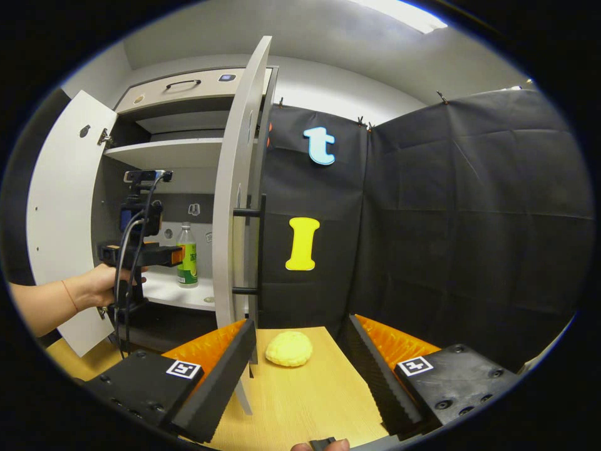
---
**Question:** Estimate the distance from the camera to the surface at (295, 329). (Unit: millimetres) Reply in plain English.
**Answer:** Close to 839 mm.

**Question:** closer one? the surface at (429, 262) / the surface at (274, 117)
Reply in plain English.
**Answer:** Pretty sure it's the surface at (429, 262).

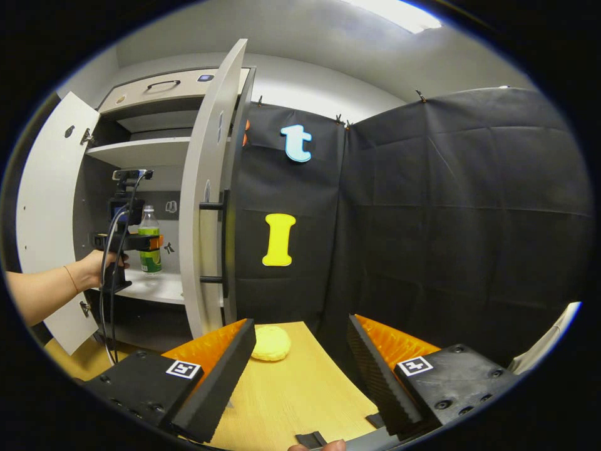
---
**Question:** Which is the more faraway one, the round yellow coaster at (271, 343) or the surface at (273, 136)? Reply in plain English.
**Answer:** That would be the surface at (273, 136).

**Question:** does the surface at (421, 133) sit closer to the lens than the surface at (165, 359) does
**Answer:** no

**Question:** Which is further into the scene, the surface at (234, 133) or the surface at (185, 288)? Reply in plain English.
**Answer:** The surface at (234, 133), I'd say.

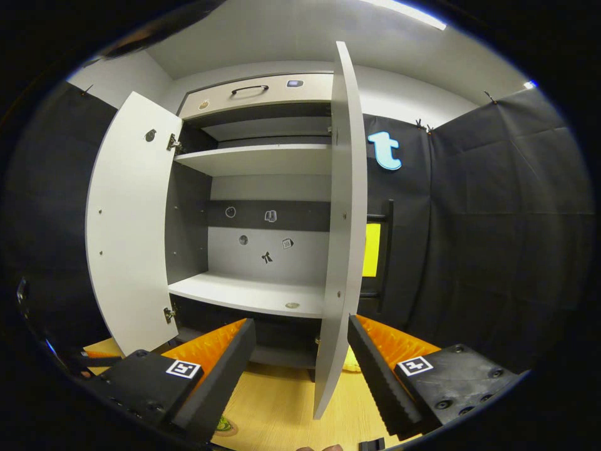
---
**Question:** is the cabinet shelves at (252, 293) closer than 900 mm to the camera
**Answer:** yes

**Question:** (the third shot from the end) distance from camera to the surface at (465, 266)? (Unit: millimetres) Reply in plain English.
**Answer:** Its depth is about 572 mm.

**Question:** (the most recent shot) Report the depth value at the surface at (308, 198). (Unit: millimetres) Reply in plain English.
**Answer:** Maybe 724 mm.

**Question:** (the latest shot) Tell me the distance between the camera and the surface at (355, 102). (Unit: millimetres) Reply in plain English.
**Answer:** Depth: 180 mm.

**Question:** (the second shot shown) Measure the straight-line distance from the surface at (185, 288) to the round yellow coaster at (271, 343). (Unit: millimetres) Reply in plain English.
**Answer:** Somewhere around 554 mm.

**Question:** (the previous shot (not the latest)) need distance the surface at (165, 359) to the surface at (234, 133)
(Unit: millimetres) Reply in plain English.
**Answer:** My estimate is 471 mm.

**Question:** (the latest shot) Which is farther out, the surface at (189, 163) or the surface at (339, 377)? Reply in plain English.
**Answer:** It would be the surface at (189, 163).

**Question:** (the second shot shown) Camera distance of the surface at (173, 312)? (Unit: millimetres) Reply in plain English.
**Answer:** I'd estimate 601 mm.

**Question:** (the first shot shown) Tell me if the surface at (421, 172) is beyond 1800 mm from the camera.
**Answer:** no

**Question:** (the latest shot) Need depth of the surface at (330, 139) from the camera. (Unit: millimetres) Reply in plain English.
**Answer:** The camera is 705 mm from the surface at (330, 139).

